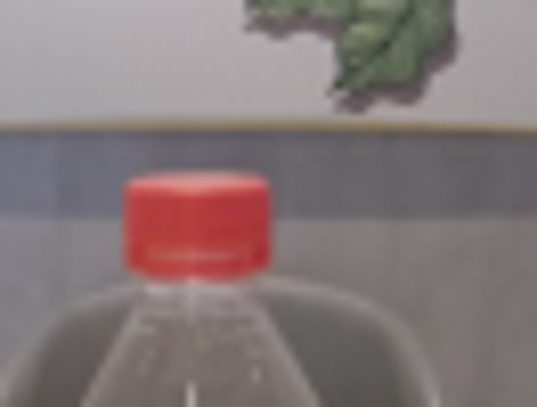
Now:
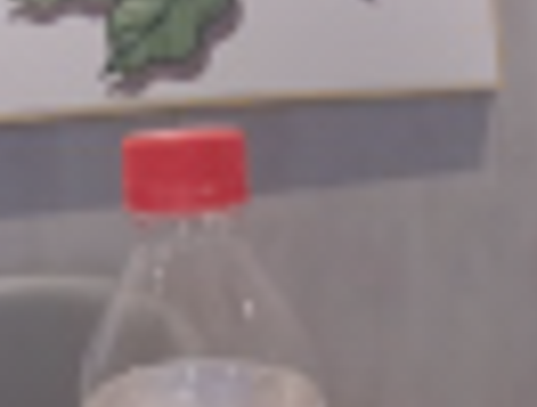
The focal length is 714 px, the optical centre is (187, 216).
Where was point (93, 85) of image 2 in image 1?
[321, 100]
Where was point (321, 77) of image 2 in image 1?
[523, 113]
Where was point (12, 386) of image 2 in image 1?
hidden
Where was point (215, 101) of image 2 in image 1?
[428, 126]
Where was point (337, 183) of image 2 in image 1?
[527, 213]
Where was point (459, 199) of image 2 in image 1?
out of view
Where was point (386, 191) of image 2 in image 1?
out of view
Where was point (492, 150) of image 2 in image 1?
out of view
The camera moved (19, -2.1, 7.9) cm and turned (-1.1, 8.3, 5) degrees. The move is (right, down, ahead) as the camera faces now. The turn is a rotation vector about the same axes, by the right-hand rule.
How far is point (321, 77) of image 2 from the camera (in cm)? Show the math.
Same point in image 1: (523, 113)
Lens distortion: too large to triangulate
Depth ≈ 120.4 cm
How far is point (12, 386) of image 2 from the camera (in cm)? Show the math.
Same point in image 1: hidden, so can't triangulate
Depth ≈ 104.5 cm
